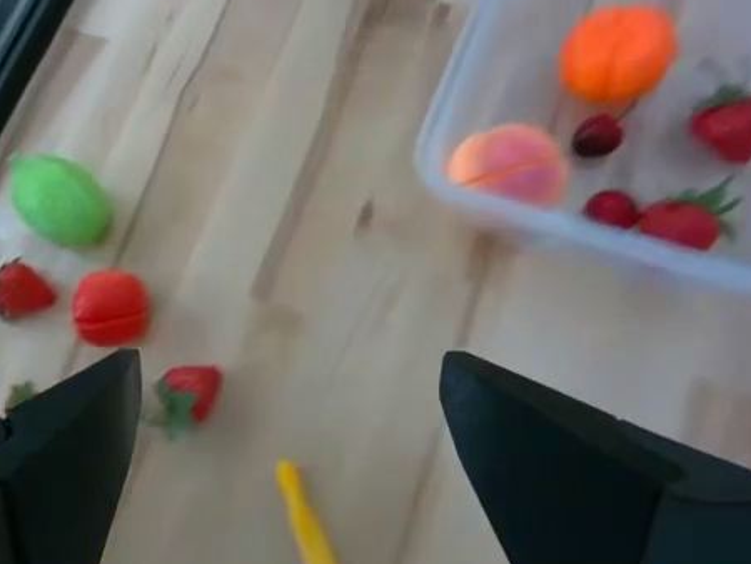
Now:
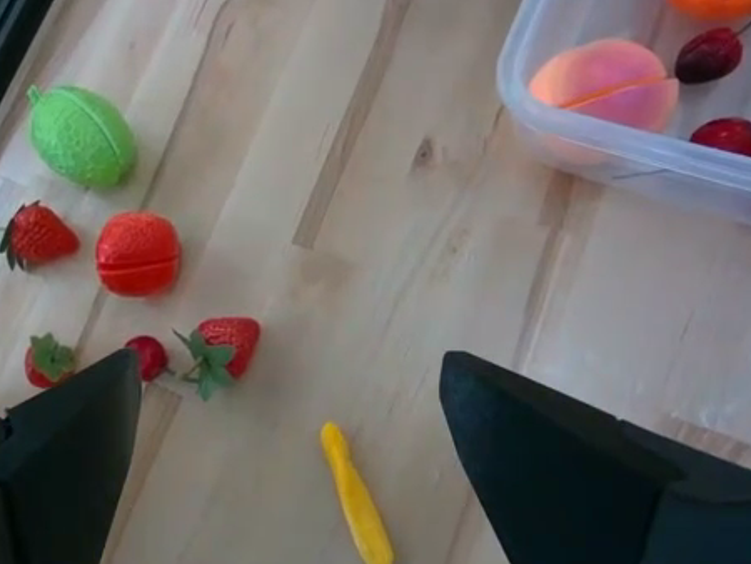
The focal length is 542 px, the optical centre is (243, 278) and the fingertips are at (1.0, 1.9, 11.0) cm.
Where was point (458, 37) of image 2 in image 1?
[393, 112]
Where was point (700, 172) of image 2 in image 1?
[587, 240]
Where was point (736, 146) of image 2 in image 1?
[616, 216]
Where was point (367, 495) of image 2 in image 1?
[318, 526]
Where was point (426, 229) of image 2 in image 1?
[368, 283]
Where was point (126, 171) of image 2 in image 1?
[100, 232]
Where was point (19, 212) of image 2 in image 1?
[1, 270]
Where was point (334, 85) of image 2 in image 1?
[287, 154]
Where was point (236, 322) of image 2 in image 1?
[199, 370]
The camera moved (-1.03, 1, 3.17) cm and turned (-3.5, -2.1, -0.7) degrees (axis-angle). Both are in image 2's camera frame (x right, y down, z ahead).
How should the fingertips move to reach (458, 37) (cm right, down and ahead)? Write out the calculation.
Same point in image 1: (393, 112)
Lens distortion: small
Without the rotation = (393, 112) rotated by (3.5, 2.1, 0.7) degrees = (420, 75)
Parallax in x = 420 - 458 = -38 px
Pixels from centre = 420 - 243 = 177 px
Depth = (focal length × move right - pixels from centre × move ahead) / parallax = (542 × (-1.03) - 177 × 3.17) / (-38) = (-558.26 - 561.09) / (-38) = -1119.35 / (-38) = 29.5 cm
Right of the camera ≈ 11.8 cm
Down from the camera ≈ -13.3 cm
Offset = (right, down, depth) - fingertips = (11.8, -13.3, 29.5) - (1.0, 1.9, 11.0) = (10.8, -15.2, 18.5) cm
Between the fingers? no
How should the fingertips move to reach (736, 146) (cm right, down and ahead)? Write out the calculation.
Same point in image 1: (616, 216)
Lens distortion: small
Without the rotation = (616, 216) rotated by (3.5, 2.1, 0.7) degrees = (651, 185)
Parallax in x = 651 - 736 = -85 px
Pixels from centre = 651 - 243 = 408 px
Depth = (focal length × move right - pixels from centre × move ahead) / parallax = (542 × (-1.03) - 408 × 3.17) / (-85) = (-558.26 - 1293.36) / (-85) = -1851.62 / (-85) = 21.8 cm
Right of the camera ≈ 20.1 cm
Down from the camera ≈ -5.4 cm
Offset = (right, down, depth) - fingertips = (20.1, -5.4, 21.8) - (1.0, 1.9, 11.0) = (19.1, -7.3, 10.8) cm
Between the fingers? no
